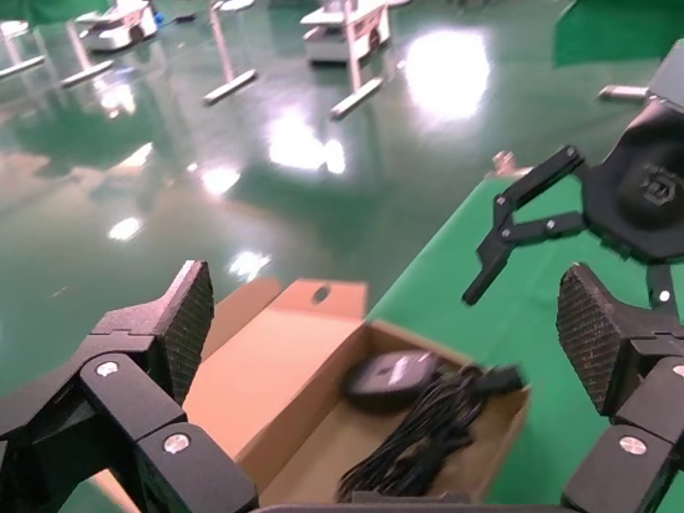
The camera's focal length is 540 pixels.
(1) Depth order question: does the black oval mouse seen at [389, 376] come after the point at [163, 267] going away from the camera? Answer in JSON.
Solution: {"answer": false}
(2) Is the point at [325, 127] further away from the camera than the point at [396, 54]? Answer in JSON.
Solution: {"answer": false}
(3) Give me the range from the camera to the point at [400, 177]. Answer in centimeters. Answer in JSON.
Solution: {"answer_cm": 254}
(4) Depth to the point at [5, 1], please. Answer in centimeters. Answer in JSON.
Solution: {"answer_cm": 413}
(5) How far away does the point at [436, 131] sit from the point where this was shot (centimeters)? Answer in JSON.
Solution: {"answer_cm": 287}
